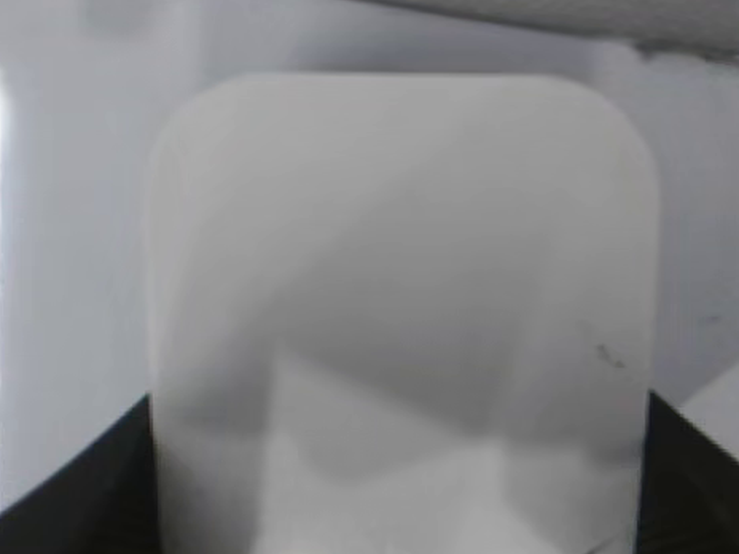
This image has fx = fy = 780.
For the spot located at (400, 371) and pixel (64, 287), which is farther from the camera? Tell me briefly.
Pixel (64, 287) sits farther back.
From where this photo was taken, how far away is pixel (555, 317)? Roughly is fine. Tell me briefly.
It's 0.09 m away.
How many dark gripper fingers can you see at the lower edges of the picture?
Two.
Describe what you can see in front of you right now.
A pale, smooth object with rounded upper corners fills most of the blurry view, with soft shadows across its face and a small dark mark near its right side. Behind it is a light grey surface, with a grey strip along the top. Dark shapes that look like gripper fingers show at the lower left and lower right.
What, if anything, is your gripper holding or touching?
It seems to be a pale, round-cornered object between the fingers.
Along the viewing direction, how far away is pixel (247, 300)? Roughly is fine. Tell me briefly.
About 0.09 m from the camera.
